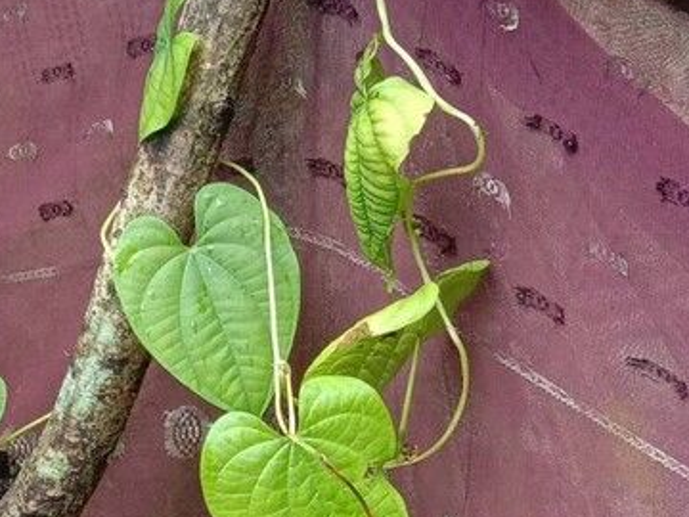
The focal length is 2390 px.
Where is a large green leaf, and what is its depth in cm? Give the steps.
Pixel: (211, 297)
Opposite edges: (196, 196), (244, 410)
Size in pixels = √((244 - 196)² + (410 - 196)²) = 219 px
Actual size ≈ 9.5 cm
Distance from the camera = focal length · actual size / size in pixels = 2390 · 9.5 / 219 = 103.7 cm
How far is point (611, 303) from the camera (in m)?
0.979
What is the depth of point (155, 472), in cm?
120.2
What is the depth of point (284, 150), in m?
1.120
